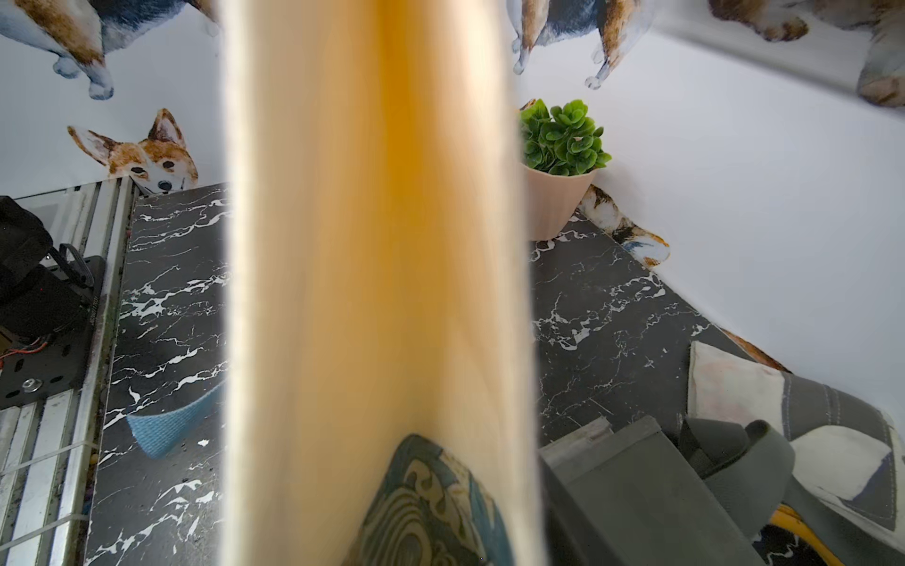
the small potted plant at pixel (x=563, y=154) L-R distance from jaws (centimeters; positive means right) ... +16
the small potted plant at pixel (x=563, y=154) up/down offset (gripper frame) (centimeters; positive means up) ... +5
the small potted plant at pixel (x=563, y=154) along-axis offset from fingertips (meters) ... 0.39
